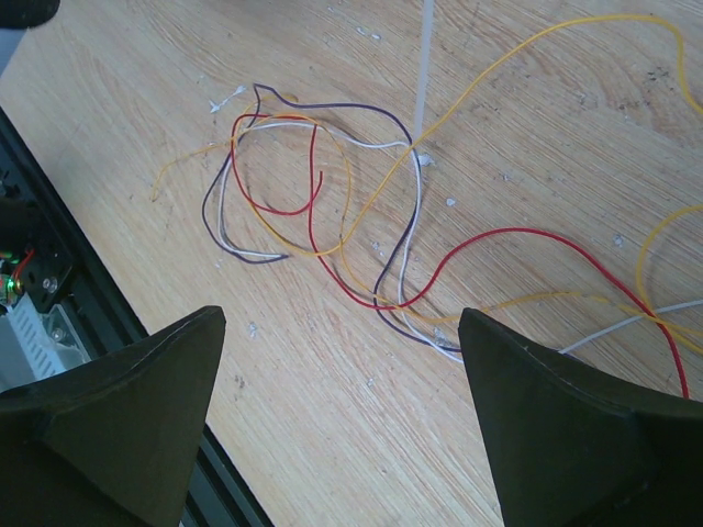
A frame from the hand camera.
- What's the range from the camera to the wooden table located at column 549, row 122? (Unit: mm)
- I'd estimate 246 millimetres.
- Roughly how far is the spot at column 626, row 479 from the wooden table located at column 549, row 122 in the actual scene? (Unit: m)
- It comes to 0.228 metres.
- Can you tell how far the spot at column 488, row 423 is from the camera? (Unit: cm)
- The spot at column 488, row 423 sits about 12.1 centimetres away.
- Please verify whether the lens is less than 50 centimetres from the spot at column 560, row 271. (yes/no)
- Yes
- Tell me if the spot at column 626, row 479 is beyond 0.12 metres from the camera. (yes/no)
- No
